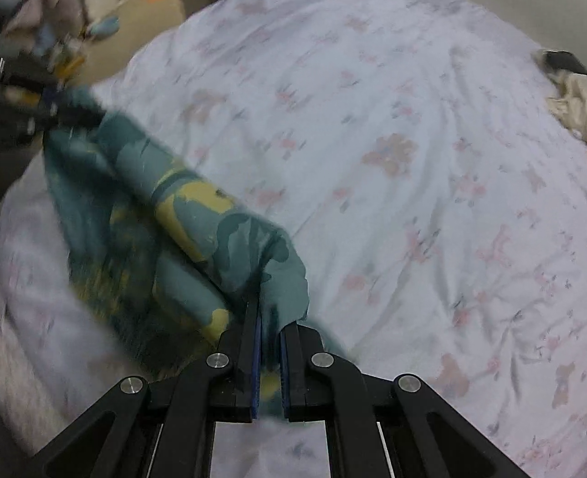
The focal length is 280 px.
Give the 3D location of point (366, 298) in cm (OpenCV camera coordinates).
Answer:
(6.3, 5.1, 23.2)

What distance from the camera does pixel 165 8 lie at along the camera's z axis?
1.433 metres

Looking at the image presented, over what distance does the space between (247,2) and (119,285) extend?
0.596 metres

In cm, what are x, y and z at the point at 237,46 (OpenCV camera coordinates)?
(-8.5, -31.4, 37.3)

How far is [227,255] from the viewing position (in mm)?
119

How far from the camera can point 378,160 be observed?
29.6 centimetres

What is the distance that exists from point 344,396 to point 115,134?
7.31 inches

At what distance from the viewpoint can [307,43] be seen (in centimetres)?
38.8

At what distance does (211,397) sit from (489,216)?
33.2cm

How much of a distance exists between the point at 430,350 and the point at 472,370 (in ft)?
0.176

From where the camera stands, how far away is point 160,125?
0.296 m

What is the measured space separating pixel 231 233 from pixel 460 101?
1.449 ft

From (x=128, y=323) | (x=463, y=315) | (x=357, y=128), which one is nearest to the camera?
(x=128, y=323)

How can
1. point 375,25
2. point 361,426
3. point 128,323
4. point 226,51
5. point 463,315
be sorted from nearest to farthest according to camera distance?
point 361,426
point 128,323
point 463,315
point 226,51
point 375,25

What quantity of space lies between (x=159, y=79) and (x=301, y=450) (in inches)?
18.71

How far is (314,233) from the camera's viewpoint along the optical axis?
0.254 meters

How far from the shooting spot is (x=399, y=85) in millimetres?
358

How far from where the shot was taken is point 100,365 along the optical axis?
179 millimetres

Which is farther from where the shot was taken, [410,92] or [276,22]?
[276,22]

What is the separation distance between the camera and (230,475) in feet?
0.525

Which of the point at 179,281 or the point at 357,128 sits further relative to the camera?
the point at 357,128

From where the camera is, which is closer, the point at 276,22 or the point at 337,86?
the point at 337,86

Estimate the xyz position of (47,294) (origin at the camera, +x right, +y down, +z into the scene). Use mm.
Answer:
(-243, 58, 195)
